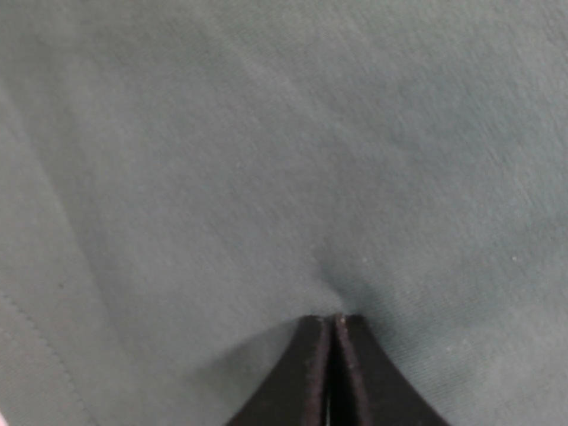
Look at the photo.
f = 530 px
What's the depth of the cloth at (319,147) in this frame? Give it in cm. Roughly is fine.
10 centimeters
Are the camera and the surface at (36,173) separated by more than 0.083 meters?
Yes
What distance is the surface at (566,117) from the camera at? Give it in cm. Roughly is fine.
9 centimeters
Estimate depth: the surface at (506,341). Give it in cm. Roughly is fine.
11 centimeters
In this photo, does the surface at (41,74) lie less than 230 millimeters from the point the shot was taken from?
Yes
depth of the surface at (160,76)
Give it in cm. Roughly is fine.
11 centimeters
